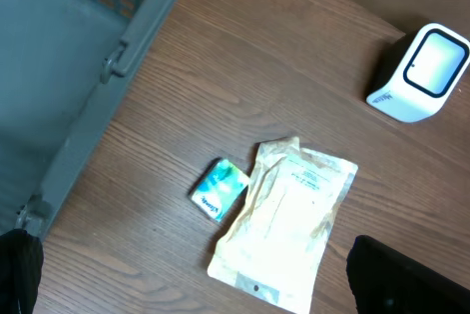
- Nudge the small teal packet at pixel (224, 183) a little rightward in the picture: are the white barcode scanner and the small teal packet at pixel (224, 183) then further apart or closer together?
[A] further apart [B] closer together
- B
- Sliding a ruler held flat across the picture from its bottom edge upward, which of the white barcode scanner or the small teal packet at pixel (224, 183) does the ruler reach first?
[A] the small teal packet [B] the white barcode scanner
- A
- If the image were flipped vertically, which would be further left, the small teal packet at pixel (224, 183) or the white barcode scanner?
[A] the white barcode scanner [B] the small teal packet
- B
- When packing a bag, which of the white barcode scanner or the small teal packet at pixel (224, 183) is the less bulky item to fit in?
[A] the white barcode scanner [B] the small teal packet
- B
